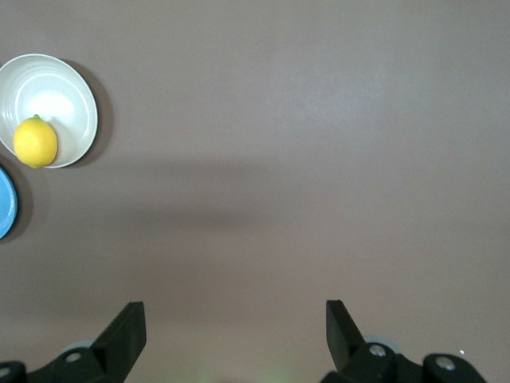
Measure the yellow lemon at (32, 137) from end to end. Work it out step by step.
Actual size: about 8.4 cm
Endpoints: (24, 120), (45, 165)
Apparent size = sqrt((45 - 24)^2 + (165 - 120)^2) = 50 px
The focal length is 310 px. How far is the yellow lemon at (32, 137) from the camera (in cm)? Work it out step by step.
Distance from the camera = focal length * actual size / apparent size = 310 * 8.4 / 50 = 52.1 cm
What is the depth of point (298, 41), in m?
0.52
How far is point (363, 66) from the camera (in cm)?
52.6
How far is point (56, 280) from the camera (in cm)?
64.2
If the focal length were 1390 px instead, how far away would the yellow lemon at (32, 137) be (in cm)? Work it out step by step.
Distance from the camera = focal length * actual size / apparent size = 1390 * 8.4 / 50 = 233.5 cm
